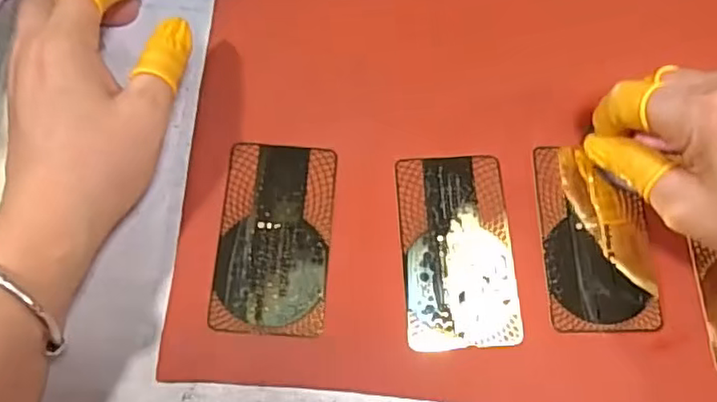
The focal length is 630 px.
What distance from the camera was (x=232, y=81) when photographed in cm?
30.3

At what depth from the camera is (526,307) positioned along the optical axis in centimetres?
27.2

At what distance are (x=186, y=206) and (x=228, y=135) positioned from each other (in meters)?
0.04

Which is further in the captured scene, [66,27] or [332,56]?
[332,56]

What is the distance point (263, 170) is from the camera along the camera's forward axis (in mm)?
287

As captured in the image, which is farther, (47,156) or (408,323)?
(408,323)

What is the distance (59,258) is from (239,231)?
0.238ft

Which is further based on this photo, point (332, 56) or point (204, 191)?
point (332, 56)

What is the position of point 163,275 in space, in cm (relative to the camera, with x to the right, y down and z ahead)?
(-8.6, 3.3, 27.7)

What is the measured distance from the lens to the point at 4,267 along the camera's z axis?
22.8cm

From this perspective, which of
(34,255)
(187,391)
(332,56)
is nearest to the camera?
(34,255)

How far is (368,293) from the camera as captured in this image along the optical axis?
0.27 metres

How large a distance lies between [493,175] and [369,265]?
72 mm

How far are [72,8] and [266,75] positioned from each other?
8.8 cm

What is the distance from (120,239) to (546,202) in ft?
0.63

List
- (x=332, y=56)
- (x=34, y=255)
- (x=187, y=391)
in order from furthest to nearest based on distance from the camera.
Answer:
(x=332, y=56)
(x=187, y=391)
(x=34, y=255)

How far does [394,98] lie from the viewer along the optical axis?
305 mm

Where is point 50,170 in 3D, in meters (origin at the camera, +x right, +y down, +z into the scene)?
(-0.119, -0.012, 0.244)

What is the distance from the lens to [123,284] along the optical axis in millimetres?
275

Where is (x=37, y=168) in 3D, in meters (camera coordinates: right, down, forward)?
(-0.125, -0.013, 0.245)

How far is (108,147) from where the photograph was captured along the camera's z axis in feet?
0.81

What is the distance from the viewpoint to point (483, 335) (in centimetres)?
26.9

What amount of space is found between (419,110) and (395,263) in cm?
7.7
